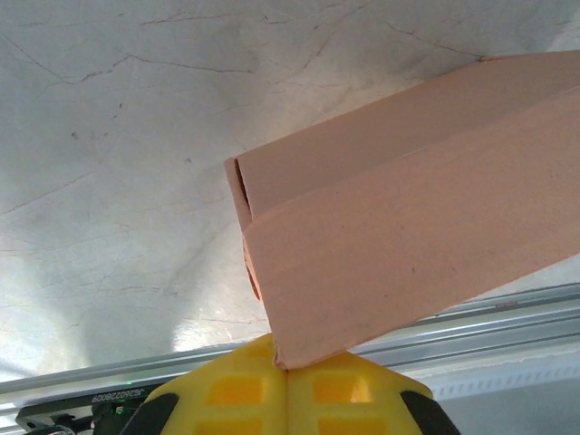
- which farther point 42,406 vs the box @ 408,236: Point 42,406.
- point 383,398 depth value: 2.4 inches.
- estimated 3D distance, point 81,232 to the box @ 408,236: 8.3 inches.
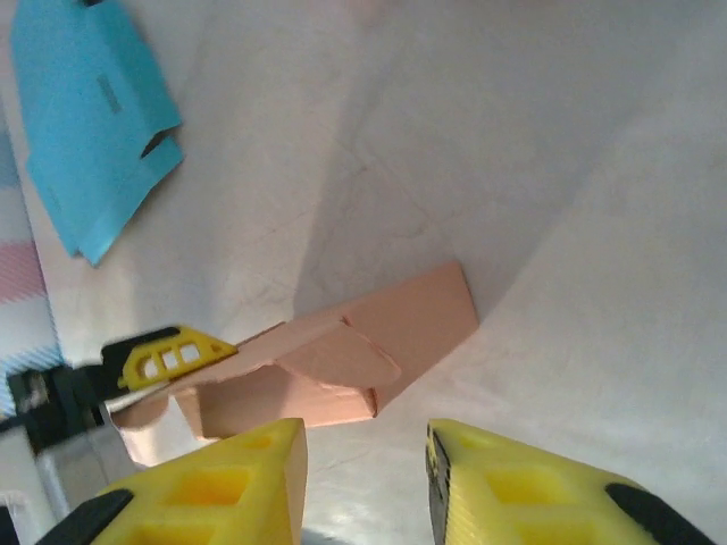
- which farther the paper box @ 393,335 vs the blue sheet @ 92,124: The blue sheet.
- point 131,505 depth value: 2.4 inches.
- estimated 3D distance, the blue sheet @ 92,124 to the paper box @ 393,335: 15.9 inches.
